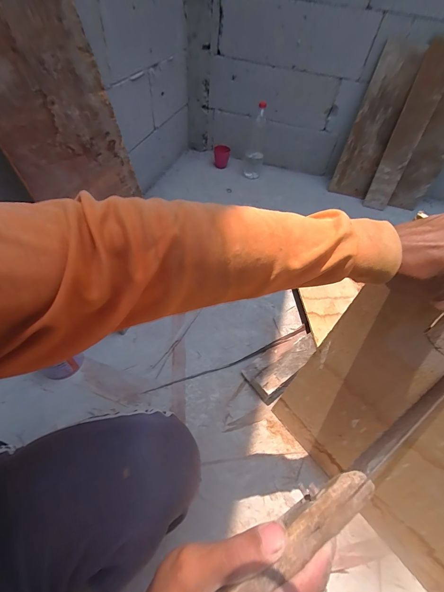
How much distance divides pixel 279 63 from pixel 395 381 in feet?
4.00

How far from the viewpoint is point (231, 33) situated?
106.2 cm

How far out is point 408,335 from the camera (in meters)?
0.37

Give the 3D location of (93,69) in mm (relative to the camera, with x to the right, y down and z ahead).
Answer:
(-258, -453, 565)

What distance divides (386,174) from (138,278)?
1362mm

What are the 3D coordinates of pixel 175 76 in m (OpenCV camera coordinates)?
(-0.181, -0.850, 1.091)

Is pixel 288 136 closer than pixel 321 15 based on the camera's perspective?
No

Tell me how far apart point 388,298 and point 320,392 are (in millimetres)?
253

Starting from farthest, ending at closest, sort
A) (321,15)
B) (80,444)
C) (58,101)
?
(321,15) → (58,101) → (80,444)

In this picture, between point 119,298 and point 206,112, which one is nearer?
point 119,298

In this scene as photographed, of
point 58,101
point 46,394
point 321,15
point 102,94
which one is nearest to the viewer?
point 58,101

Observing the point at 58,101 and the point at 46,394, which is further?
the point at 46,394

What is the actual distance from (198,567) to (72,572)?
8.06 inches

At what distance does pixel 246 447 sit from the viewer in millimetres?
650

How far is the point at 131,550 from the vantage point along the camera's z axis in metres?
0.26

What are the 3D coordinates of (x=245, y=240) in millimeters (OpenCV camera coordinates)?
(18, -43, 218)

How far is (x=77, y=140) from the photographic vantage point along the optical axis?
1.826 ft

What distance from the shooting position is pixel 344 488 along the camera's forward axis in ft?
0.57

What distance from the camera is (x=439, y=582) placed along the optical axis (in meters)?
0.49

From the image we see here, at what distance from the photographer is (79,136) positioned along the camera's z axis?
1.832 feet

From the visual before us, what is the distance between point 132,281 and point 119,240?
0.098ft

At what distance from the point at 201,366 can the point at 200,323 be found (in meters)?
0.14

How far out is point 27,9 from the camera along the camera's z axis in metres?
0.43
